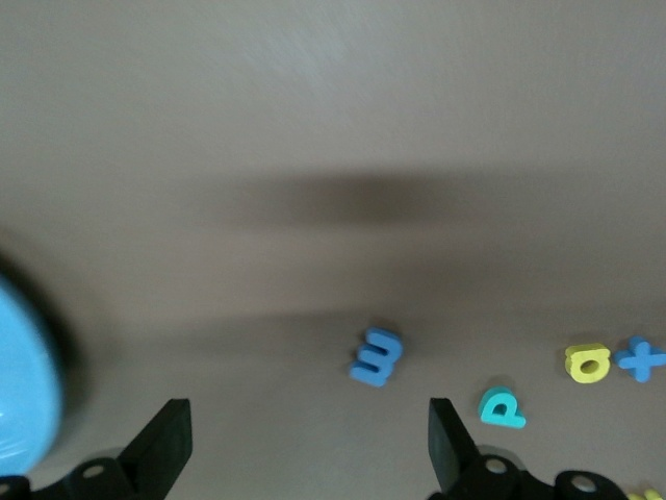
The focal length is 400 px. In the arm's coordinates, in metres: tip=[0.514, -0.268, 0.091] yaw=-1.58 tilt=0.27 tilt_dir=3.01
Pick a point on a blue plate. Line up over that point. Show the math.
Blue plate: at (31, 382)
Spot straight below the gripper: (324, 301)
Offset right in the picture: about -0.193 m
Offset up in the picture: about -0.052 m
Picture right, in the arm's axes = (cos(yaw), sin(yaw)) = (cos(-1.58), sin(-1.58)) = (-0.009, -1.000)
Picture up, in the arm's axes = (-sin(yaw), cos(yaw)) = (1.000, -0.009)
Move = offset right * picture right + offset up * picture up = -0.193 * (-0.009, -1.000) + (-0.052) * (1.000, -0.009) = (-0.050, 0.193) m
New position = tip + move = (0.514, -0.268) + (-0.050, 0.193) = (0.464, -0.075) m
Distance to move = sqrt((-0.050)^2 + 0.193^2) = 0.199 m
Lined up already (within 0.02 m)? 0.199 >= 0.02, so no
